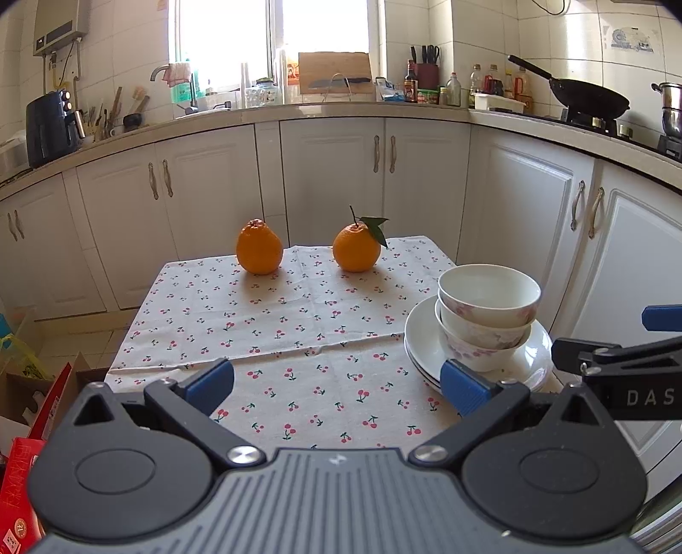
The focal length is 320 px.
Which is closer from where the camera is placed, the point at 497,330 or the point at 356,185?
the point at 497,330

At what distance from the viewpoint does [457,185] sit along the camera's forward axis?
1.228 metres

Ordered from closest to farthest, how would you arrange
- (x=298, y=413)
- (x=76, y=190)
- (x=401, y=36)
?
(x=298, y=413) < (x=76, y=190) < (x=401, y=36)

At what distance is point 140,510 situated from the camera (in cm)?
3.4

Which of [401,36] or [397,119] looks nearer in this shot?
[397,119]

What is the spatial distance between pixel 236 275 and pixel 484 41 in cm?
159.0

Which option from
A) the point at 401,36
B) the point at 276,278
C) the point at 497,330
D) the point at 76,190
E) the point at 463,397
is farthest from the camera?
the point at 401,36

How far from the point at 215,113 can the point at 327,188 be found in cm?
49.8

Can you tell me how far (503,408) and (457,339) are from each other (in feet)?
0.740

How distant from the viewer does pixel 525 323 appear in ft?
0.860

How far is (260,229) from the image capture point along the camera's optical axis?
0.507m

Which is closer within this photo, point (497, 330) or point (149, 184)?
point (497, 330)

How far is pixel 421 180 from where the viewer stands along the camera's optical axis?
3.922 feet

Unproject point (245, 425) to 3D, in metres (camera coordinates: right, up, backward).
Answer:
(-0.094, -0.140, -0.291)

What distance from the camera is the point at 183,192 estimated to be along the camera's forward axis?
1.039m

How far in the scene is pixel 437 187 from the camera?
4.006 ft

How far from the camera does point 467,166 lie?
3.911 ft

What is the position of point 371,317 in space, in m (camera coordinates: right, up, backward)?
(0.047, -0.043, -0.444)

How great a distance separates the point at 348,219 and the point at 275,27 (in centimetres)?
113.1

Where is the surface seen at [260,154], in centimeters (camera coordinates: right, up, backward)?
(-27.4, 46.7, -103.5)

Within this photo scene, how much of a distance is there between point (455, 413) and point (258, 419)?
0.672 ft

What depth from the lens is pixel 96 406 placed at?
67 mm

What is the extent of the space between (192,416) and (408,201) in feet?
4.153
